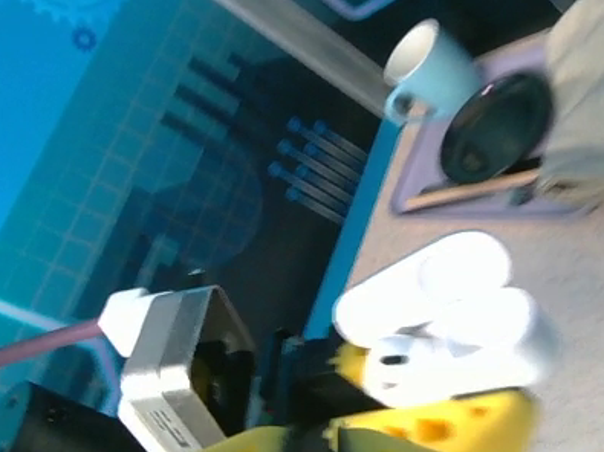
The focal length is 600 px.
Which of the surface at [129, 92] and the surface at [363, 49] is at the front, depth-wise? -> The surface at [129, 92]
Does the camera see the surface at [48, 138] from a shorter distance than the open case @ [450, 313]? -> No
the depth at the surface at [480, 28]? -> 750 millimetres
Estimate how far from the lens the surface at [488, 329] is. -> 180 millimetres
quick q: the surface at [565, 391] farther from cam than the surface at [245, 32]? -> No
